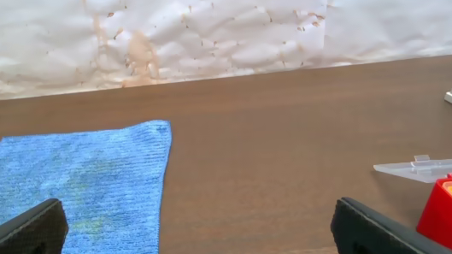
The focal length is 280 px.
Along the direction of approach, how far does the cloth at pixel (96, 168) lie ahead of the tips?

About 8.9 inches

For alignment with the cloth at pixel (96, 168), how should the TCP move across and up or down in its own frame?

5.8 inches left, 6.5 inches down

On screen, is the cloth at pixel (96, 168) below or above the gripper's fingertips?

Above

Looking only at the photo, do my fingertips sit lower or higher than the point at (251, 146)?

Lower

